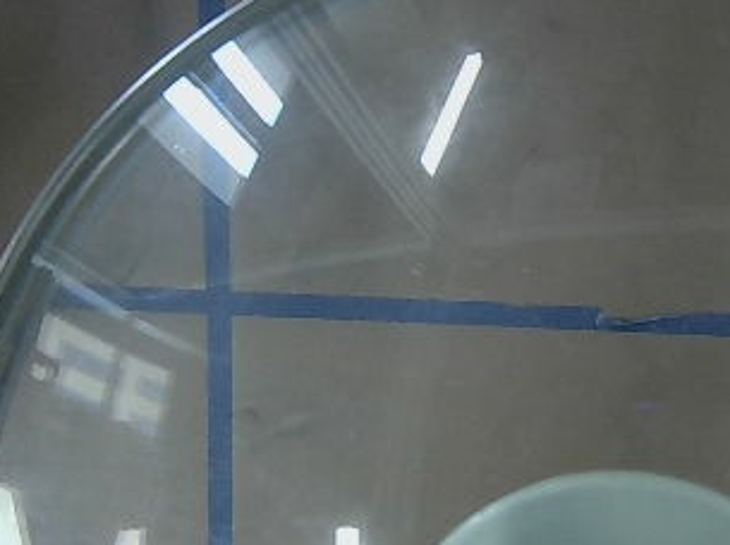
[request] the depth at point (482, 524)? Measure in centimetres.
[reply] 15.9
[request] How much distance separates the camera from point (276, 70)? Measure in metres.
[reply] 0.210
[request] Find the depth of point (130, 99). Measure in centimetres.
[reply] 20.9
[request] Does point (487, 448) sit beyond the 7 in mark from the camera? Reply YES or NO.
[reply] YES
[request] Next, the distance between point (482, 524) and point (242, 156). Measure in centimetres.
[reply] 9.4
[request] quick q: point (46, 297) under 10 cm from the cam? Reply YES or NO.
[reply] NO
